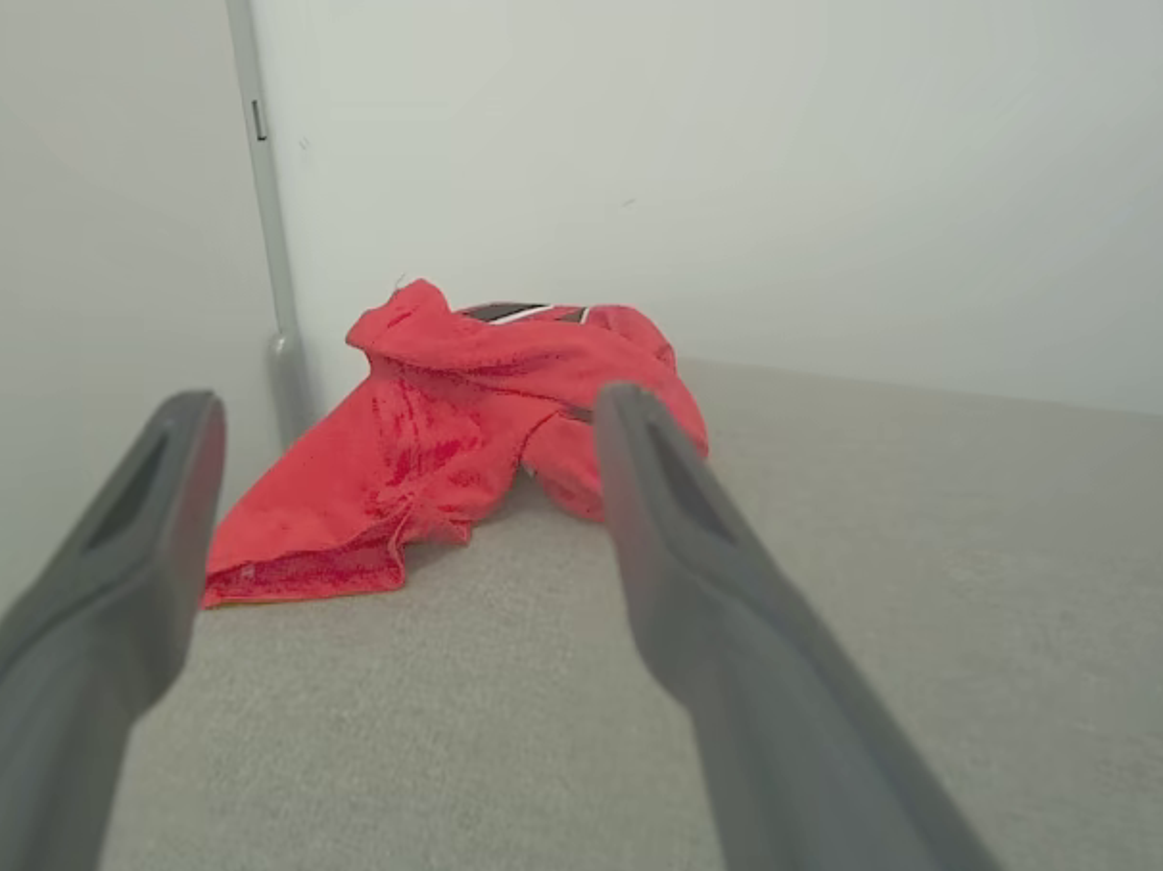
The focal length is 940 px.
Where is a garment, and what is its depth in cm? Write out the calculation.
Pixel: (453, 440)
Endpoints: (248, 489), (669, 343)
Size in pixels = √((669 − 248)² + (489 − 343)²) = 446 px
True size ≈ 20.3 cm
Distance = focal length × true size / size in pixels = 940 × 20.3 / 446 = 42.8 cm
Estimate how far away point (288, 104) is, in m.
0.821
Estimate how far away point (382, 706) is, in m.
0.322
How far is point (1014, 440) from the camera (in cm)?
42.1
